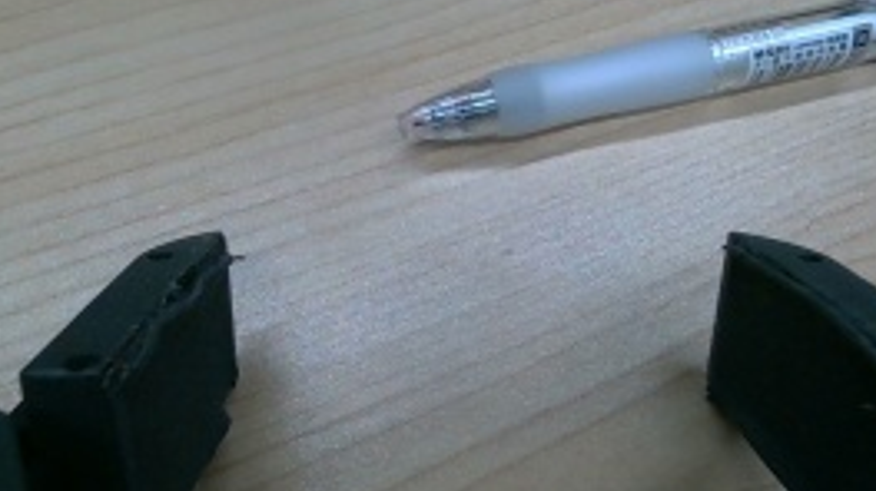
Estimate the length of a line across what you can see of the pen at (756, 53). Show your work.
Actual size ≈ 1.1 cm
Edge pixels: (750, 26), (763, 84)
Apparent size = √((763 − 750)² + (84 − 26)²) = 59 px
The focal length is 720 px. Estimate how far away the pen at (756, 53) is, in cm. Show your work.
Distance from the camera = focal length × actual size / apparent size = 720 × 1.1 / 59 = 13.4 cm
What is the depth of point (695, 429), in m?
0.104
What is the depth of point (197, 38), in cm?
14.1
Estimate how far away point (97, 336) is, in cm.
6.9
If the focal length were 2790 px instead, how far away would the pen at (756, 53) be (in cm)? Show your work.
Distance from the camera = focal length × actual size / apparent size = 2790 × 1.1 / 59 = 52.0 cm
